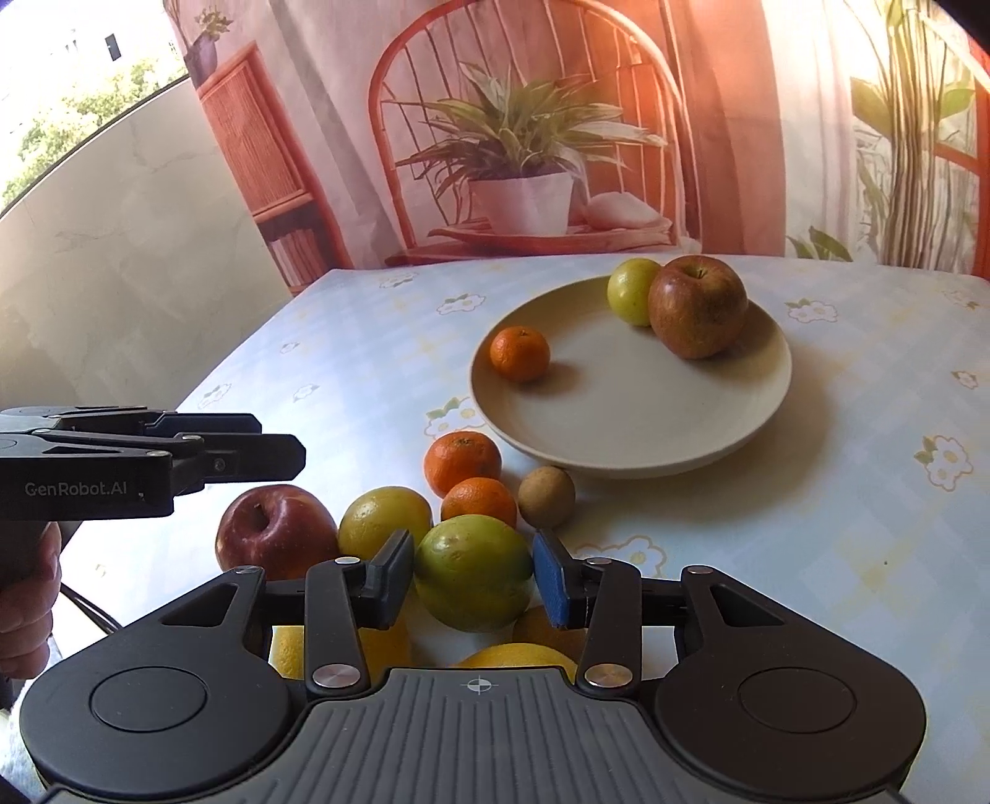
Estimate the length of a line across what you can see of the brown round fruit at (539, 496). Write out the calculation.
Actual span ≈ 2.6 cm
Edges: (518, 498), (575, 495)
Span in pixels = sqrt((575 - 518)^2 + (498 - 495)^2) = 57 px
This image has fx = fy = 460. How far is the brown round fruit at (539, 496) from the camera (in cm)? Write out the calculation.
Distance from the camera = focal length * actual span / span in pixels = 460 * 2.6 / 57 = 21.0 cm
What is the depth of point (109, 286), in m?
0.762
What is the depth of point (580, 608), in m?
0.095
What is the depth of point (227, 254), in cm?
88.8
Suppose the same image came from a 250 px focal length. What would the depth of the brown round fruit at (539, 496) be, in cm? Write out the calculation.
Distance from the camera = focal length * actual span / span in pixels = 250 * 2.6 / 57 = 11.4 cm
